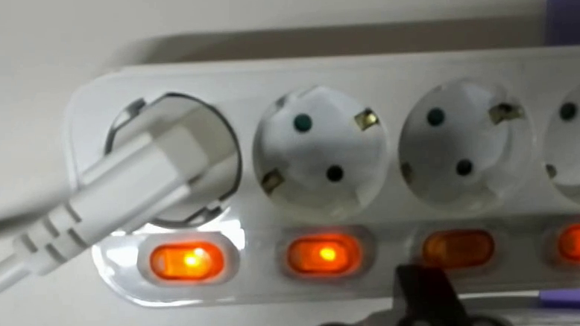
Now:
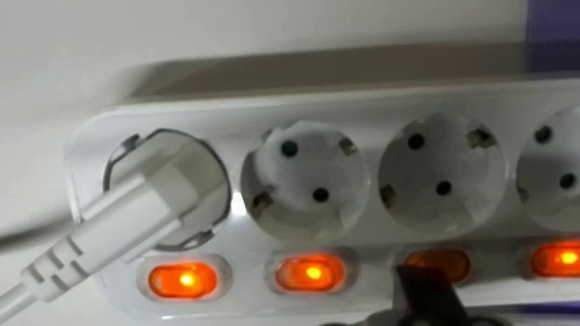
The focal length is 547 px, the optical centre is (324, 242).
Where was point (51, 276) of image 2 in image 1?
[46, 245]
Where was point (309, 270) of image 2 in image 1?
[323, 251]
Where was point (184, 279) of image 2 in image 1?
[188, 260]
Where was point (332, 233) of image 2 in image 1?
[348, 210]
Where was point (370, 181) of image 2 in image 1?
[389, 154]
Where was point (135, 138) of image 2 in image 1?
[140, 103]
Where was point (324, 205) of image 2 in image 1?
[338, 185]
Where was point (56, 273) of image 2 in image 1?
[51, 242]
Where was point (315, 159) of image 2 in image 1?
[329, 135]
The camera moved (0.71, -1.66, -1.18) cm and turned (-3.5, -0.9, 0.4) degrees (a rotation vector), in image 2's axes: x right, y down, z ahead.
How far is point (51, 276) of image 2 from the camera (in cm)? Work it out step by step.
In image 1: (46, 245)
Lens distortion: small
Corrected for the turn = (46, 245) rotated by (3.5, 0.9, -0.4) degrees = (56, 214)
Disparity in y = 214 - 276 = -62 px
Pixels from centre = 214 - 242 = -28 px
Depth = (focal length * move down - pixels from centre * move ahead) / disparity = (547 * (-1.66) - (-28) * (-1.18)) / (-62) = (-908.02 - 33.04) / (-62) = -941.06 / (-62) = 15.2 cm
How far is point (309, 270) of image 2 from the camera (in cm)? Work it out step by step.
In image 1: (323, 251)
Lens distortion: small
Corrected for the turn = (323, 251) rotated by (3.5, 0.9, -0.4) degrees = (332, 218)
Disparity in y = 218 - 270 = -52 px
Pixels from centre = 218 - 242 = -24 px
Depth = (focal length * move down - pixels from centre * move ahead) / disparity = (547 * (-1.66) - (-24) * (-1.18)) / (-52) = (-908.02 - 28.32) / (-52) = -936.34 / (-52) = 18.0 cm
